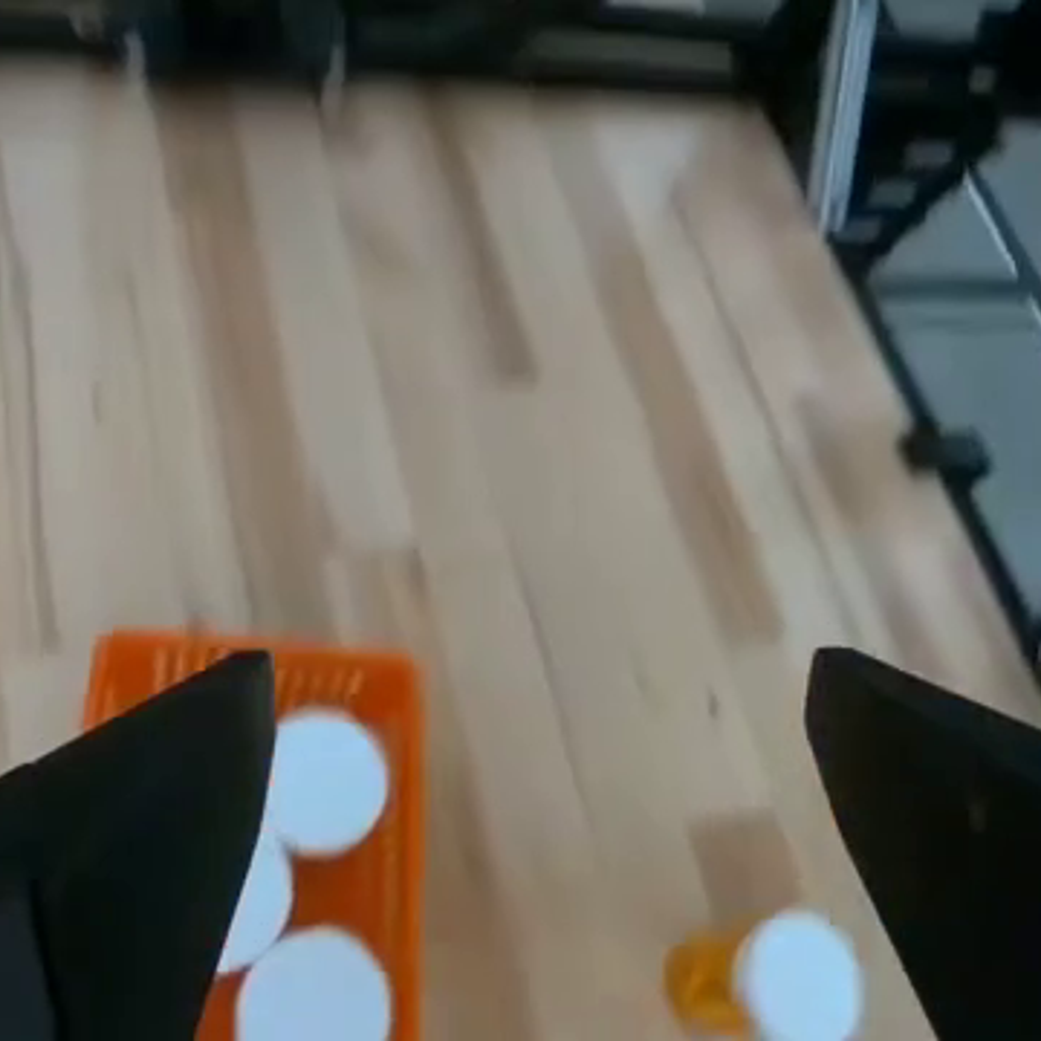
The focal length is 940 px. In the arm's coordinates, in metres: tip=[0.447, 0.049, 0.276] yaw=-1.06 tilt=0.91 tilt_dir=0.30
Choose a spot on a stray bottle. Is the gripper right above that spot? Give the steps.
Stray bottle: at (776, 973)
Spot straight below the gripper: (330, 930)
Gap right in the image ≈ 0.155 m
Gap up in the image ≈ -0.008 m
Image right, in the arm's axes = (cos(yaw), sin(yaw)) = (cos(-1.06), sin(-1.06)) = (0.489, -0.872)
Image up, in the arm's axes = (-sin(yaw), cos(yaw)) = (0.872, 0.489)
Move = gap right · image right + gap up · image up = 0.155 · (0.489, -0.872) + (-0.008) · (0.872, 0.489) = (0.069, -0.139) m
Goal = tip + move = (0.447, 0.049) + (0.069, -0.139) = (0.516, -0.090) m
Distance to move = √(0.069² + (-0.139)²) = 0.155 m
Lined up (within 0.02 m)? 0.155 ≥ 0.02, so no
